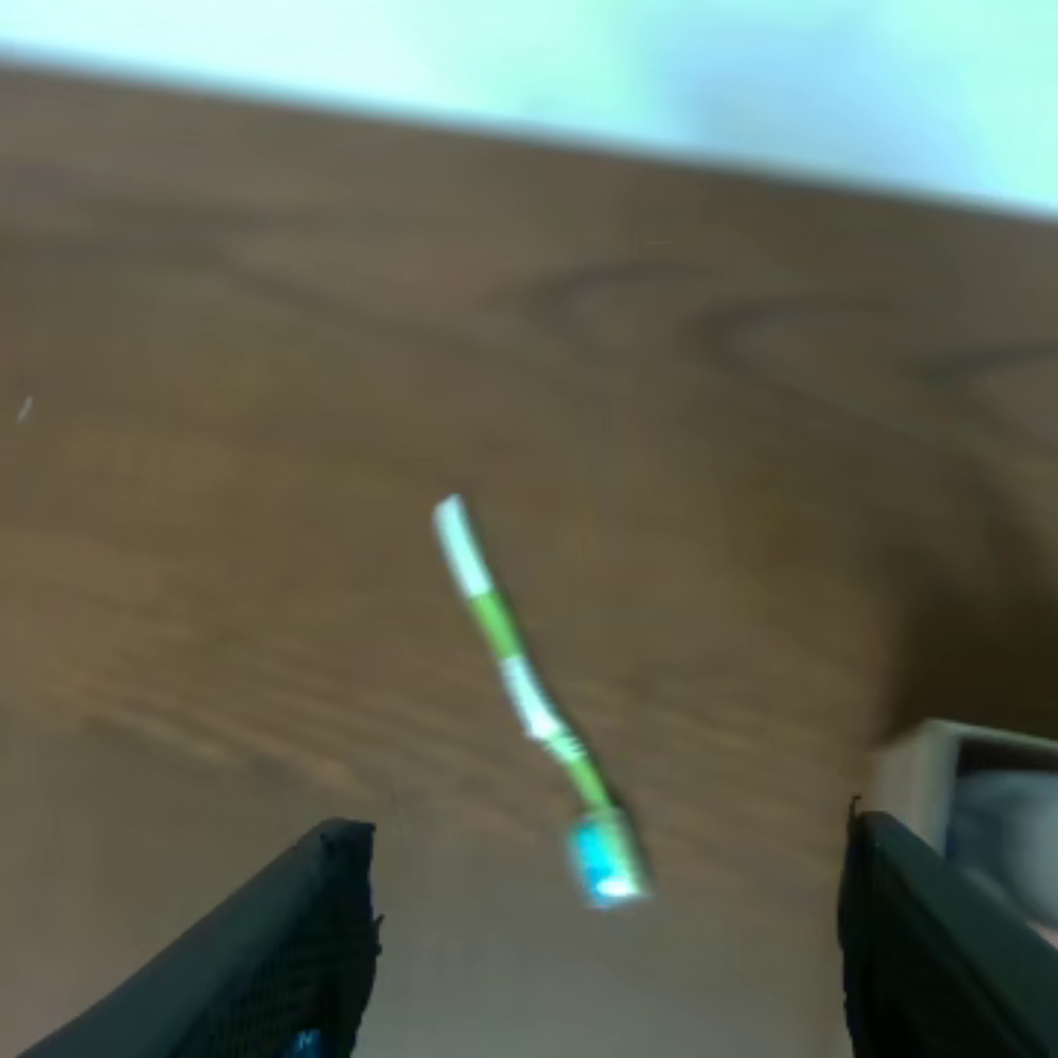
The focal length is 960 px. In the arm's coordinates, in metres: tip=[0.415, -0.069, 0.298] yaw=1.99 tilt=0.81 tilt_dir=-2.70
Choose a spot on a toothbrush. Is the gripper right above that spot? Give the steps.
Toothbrush: at (601, 841)
Spot straight below the gripper: (597, 881)
Gap right in the picture ≈ 0.001 m
Gap up in the picture ≈ 0.015 m
Picture right, in the arm's axes = (cos(yaw), sin(yaw)) = (cos(1.99), sin(1.99)) = (-0.407, 0.913)
Picture up, in the arm's axes = (-sin(yaw), cos(yaw)) = (-0.913, -0.407)
Move = gap right × picture right + gap up × picture up = 0.001 × (-0.407, 0.913) + 0.015 × (-0.913, -0.407) = (-0.014, -0.005) m
New position = tip + move = (0.415, -0.069) + (-0.014, -0.005) = (0.401, -0.074) m
Distance to move = √((-0.014)² + (-0.005)²) = 0.015 m
Lined up (within 0.02 m)? 0.015 < 0.02, so yes
